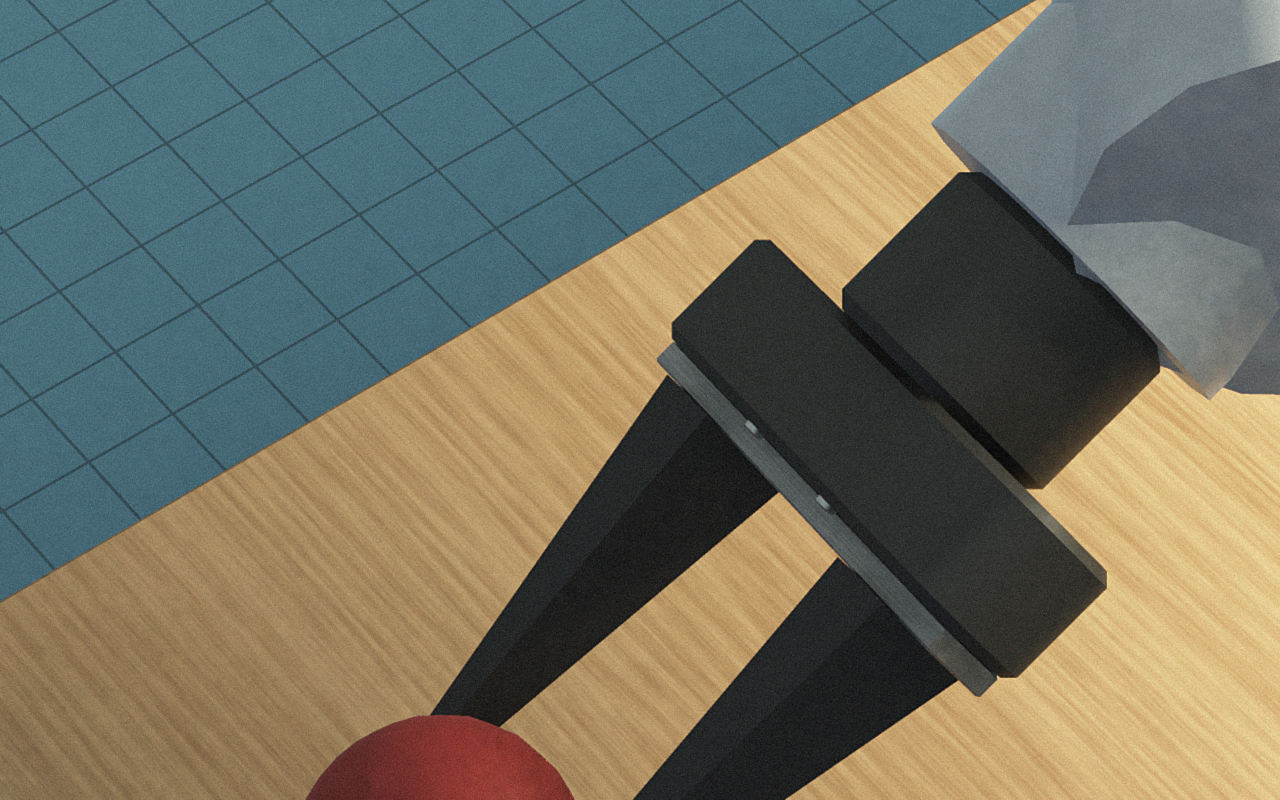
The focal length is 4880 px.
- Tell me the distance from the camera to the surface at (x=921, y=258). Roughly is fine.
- 100 cm.
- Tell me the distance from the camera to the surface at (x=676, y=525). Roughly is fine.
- 105 cm.
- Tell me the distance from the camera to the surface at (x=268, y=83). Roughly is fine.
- 215 cm.
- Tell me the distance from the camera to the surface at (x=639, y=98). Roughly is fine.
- 215 cm.
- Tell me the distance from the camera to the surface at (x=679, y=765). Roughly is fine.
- 99 cm.
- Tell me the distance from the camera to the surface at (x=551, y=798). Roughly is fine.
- 101 cm.
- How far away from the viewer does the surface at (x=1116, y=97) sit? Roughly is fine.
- 96 cm.
